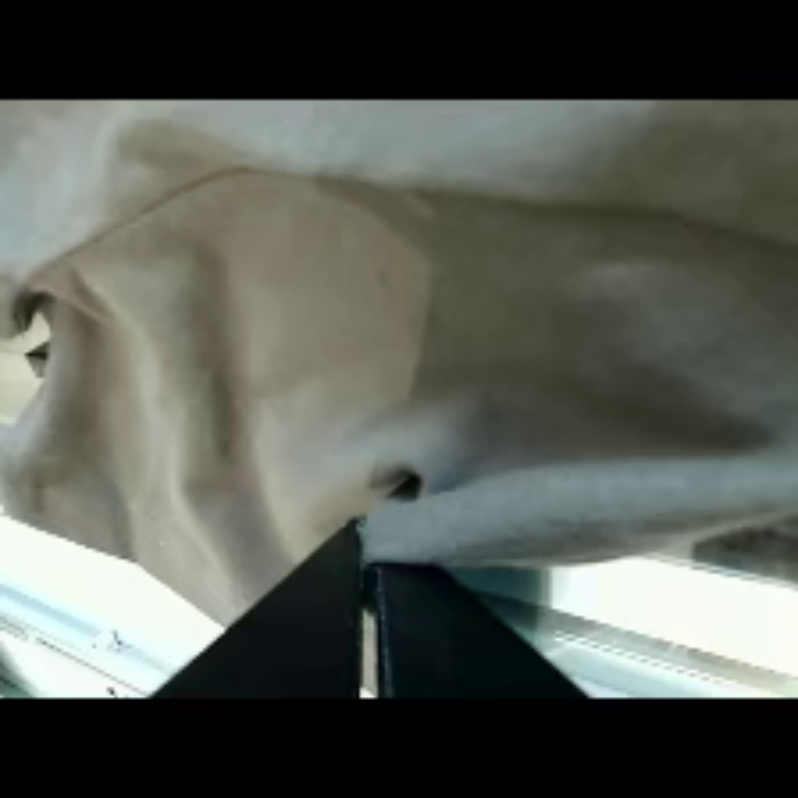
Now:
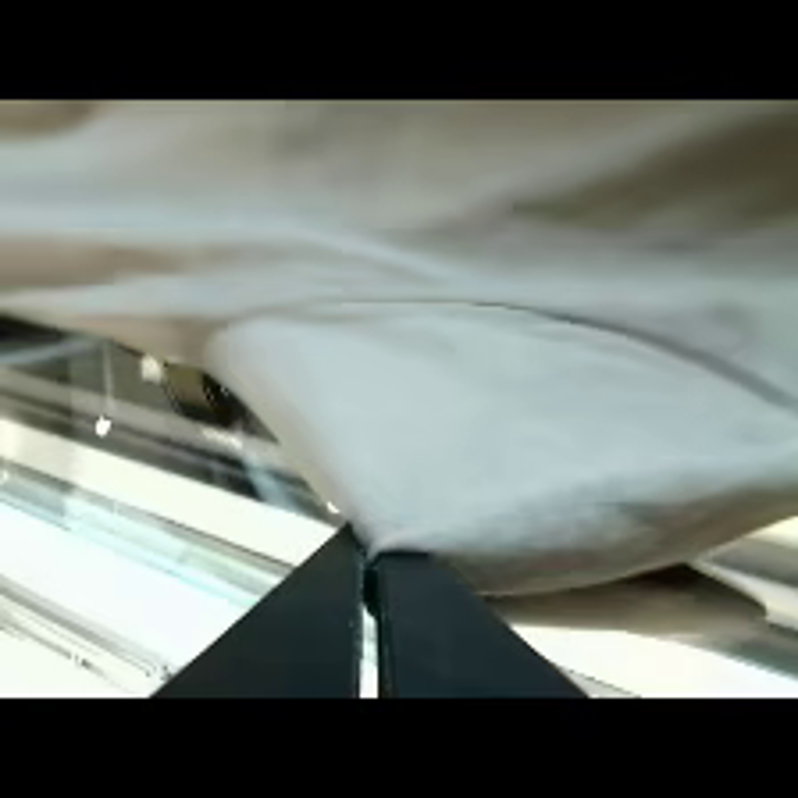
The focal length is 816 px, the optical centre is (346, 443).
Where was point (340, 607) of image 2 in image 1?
on the gripper
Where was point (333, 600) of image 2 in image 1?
on the gripper
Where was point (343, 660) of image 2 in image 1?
on the gripper
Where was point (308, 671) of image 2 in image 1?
on the gripper
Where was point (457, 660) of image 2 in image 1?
on the gripper
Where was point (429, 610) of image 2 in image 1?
on the gripper
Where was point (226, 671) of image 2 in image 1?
on the gripper
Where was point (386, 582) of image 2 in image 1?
on the gripper
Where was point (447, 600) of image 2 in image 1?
on the gripper
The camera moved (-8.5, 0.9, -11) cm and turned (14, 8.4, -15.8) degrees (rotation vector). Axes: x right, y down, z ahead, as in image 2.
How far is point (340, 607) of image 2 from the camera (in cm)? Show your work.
Match in image 1: it moves with the camera, so can't triangulate
Estimated depth ≈ 12.4 cm
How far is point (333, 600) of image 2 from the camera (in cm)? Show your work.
Match in image 1: it moves with the camera, so can't triangulate
Estimated depth ≈ 12.6 cm
